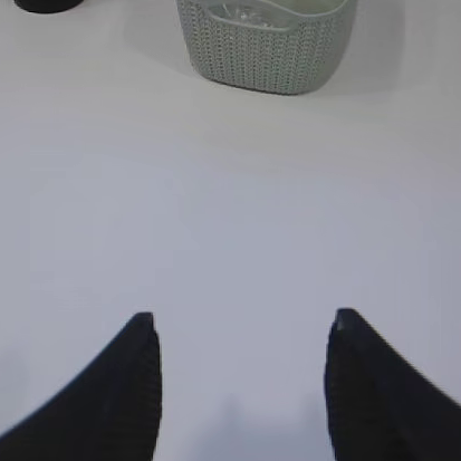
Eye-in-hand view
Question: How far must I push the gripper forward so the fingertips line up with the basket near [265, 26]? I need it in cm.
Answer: 36.2 centimetres

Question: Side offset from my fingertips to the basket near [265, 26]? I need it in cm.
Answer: right by 2.6 centimetres

